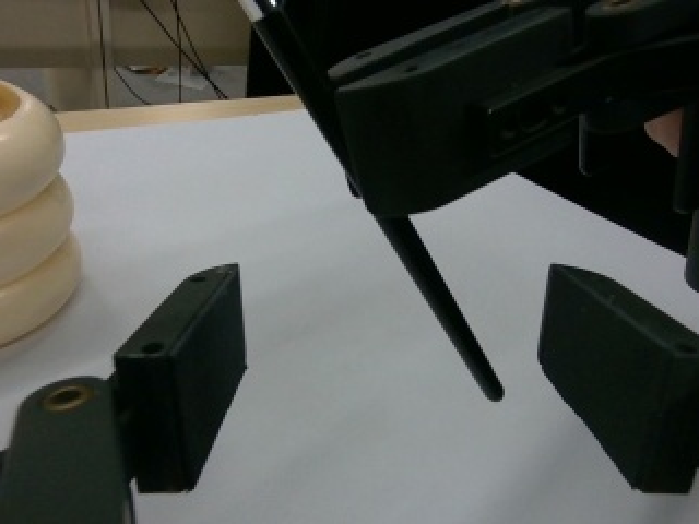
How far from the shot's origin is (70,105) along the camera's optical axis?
1.71 meters

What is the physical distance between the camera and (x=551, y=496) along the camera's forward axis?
21.3 cm

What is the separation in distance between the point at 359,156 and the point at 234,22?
1.81m

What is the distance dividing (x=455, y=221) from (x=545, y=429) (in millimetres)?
205

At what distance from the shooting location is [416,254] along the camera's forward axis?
79mm

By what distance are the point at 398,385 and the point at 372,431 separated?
34 mm

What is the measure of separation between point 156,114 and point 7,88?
31.1 centimetres

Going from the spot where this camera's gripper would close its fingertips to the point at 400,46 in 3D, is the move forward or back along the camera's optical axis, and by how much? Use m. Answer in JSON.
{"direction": "back", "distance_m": 0.044}

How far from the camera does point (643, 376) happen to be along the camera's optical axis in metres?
0.09

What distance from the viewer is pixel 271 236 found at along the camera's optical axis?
337mm

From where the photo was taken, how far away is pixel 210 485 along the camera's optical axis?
0.614 feet

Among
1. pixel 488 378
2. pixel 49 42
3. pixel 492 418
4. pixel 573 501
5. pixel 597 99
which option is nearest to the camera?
pixel 597 99

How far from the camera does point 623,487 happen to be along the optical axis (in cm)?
22.4

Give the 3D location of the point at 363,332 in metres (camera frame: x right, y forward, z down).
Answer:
(0.008, 0.276, 0.041)

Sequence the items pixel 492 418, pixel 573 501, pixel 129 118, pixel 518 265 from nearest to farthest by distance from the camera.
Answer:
pixel 573 501, pixel 492 418, pixel 518 265, pixel 129 118

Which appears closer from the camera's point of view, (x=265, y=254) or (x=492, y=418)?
(x=492, y=418)

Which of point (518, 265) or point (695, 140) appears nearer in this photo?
point (695, 140)

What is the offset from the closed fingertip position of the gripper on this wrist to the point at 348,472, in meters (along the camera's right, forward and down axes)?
(-0.012, 0.090, 0.083)

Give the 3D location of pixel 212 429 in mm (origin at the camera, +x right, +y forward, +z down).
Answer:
(-31, 106, 37)

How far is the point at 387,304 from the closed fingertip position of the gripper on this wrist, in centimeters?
19.0

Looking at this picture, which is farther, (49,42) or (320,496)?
(49,42)

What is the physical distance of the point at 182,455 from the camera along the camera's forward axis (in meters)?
0.09

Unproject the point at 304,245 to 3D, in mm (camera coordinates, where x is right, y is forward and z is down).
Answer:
(-32, 337, -12)

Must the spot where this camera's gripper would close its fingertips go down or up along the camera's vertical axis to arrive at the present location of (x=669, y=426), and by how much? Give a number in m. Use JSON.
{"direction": "down", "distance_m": 0.024}

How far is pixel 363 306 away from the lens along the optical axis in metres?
0.30

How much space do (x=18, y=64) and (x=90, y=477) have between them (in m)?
1.67

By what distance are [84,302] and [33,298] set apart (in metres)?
0.04
